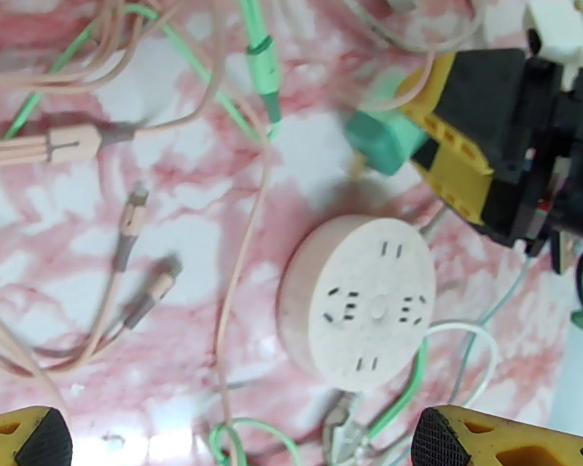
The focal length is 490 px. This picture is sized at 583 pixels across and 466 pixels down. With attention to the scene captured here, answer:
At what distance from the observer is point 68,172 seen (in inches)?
7.68

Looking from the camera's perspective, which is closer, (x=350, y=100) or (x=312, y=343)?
(x=312, y=343)

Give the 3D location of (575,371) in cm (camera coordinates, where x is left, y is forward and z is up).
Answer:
(-40.6, 58.2, -20.2)

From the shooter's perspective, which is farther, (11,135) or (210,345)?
(210,345)

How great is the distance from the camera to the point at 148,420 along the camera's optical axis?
228 mm

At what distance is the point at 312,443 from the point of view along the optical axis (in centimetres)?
29.5

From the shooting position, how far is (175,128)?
222mm

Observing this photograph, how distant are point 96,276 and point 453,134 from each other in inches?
6.75

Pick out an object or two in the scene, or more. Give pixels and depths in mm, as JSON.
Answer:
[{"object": "round pale pink socket", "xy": [358, 308], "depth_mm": 262}, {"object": "green plug", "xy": [380, 139], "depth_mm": 262}]

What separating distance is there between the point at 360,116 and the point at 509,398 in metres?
0.356

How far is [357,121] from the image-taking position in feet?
0.893

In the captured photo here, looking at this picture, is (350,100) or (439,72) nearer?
(439,72)

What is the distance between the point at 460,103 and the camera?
20.4cm

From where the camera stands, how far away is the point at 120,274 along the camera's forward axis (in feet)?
0.698

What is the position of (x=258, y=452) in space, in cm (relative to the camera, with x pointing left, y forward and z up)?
(1.7, 27.1, -13.1)

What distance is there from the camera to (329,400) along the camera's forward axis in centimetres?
29.8

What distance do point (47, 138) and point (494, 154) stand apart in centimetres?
18.8

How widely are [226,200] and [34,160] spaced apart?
96 mm
